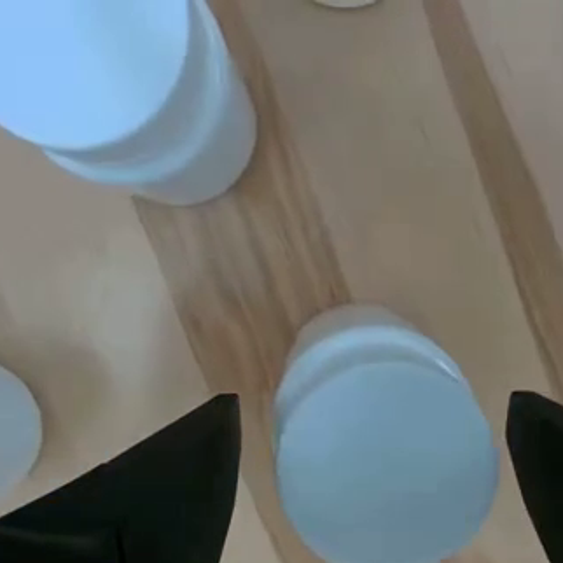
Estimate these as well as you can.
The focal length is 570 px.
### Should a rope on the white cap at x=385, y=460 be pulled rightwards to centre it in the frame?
No.

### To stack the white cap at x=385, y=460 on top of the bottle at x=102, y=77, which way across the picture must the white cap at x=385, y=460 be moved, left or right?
Left.

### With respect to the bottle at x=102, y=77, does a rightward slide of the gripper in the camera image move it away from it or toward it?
Away from it.

